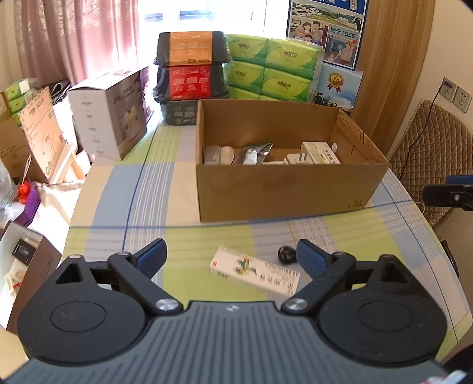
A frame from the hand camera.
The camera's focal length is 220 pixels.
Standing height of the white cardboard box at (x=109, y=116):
0.187 meters
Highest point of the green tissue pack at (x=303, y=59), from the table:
0.248 meters
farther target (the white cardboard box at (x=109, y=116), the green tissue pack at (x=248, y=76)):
The green tissue pack
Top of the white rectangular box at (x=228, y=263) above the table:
0.029 meters
